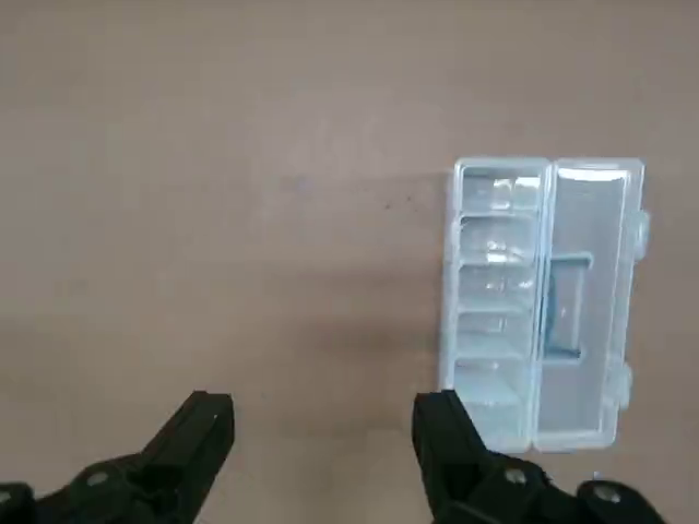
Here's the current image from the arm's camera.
**how far the spot at (338, 380) from the spot at (395, 397)
Give it in inches. Number only.**
3.5

**how far the spot at (137, 223) from the spot at (656, 84)
Give it in inches. Number only.**
28.4

**how far the spot at (222, 81) from the spot at (439, 73)
Give it in inches. Number only.**
11.4

**I want to know how far the spot at (395, 397) is from the camera. Give it in inches. Number only.**
24.1

**Depth reading at the spot at (137, 223)? Give it in inches. Number only.**
23.3

**Give me the depth of the spot at (439, 73). Give it in inches. Number only.**
21.7

**How far is the spot at (222, 81) from where the picture was taken? Give it in inches. Number only.**
22.1

**How much distance separates the camera from the spot at (656, 84)? Give it in inches. Number only.**
21.4

